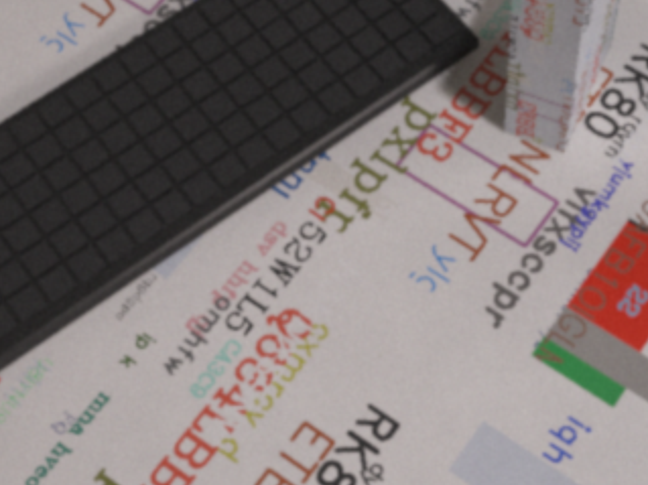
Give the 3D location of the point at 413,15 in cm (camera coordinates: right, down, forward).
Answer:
(5.4, -13.6, 77.4)

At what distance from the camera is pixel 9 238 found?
0.74 m

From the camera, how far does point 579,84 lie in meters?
0.70

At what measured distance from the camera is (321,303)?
0.72m

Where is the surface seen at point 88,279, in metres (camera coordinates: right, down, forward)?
(-0.130, 0.021, 0.721)

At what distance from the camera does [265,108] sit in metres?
0.76

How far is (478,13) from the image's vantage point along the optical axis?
0.79 metres

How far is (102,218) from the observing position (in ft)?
2.41

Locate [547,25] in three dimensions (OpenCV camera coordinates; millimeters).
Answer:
(112, -109, 641)

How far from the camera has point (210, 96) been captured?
2.515 feet

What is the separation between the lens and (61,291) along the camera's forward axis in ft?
2.36

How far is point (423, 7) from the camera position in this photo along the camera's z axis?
0.78m
